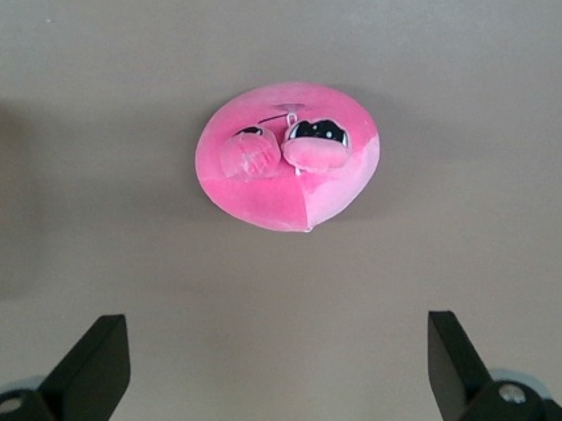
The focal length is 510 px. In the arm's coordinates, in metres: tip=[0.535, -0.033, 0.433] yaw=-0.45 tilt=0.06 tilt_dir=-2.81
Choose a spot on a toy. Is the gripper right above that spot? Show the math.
Toy: pixel (288, 154)
Where the gripper would land: (309, 161)
Gap right in the image ≈ -0.018 m
Gap up in the image ≈ 0.006 m
Image right, in the arm's axes = (cos(yaw), sin(yaw)) = (cos(-0.45), sin(-0.45)) = (0.900, -0.435)
Image up, in the arm's axes = (-sin(yaw), cos(yaw)) = (0.435, 0.900)
Move = gap right × image right + gap up × image up = -0.018 × (0.900, -0.435) + 0.006 × (0.435, 0.900) = (-0.014, 0.013) m
New position = tip + move = (0.535, -0.033) + (-0.014, 0.013) = (0.521, -0.020) m
Distance to move = √((-0.014)² + 0.013²) = 0.019 m
Lined up (within 0.02 m)? 0.019 < 0.02, so yes
